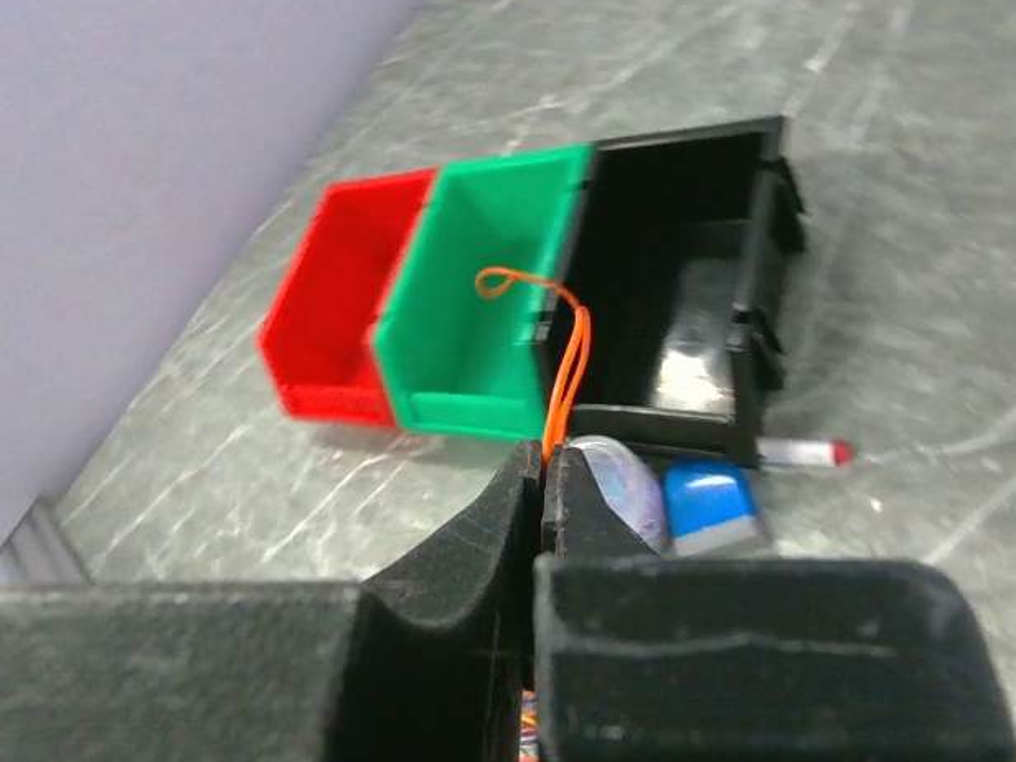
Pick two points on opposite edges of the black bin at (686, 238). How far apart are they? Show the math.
Actual size ≈ 18.3 cm
Opposite edges: (660, 455), (693, 128)
Size in pixels = √((693 - 660)² + (455 - 128)²) = 329 px
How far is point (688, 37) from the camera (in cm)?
56.3
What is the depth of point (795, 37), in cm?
50.9
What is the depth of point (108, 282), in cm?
68.2
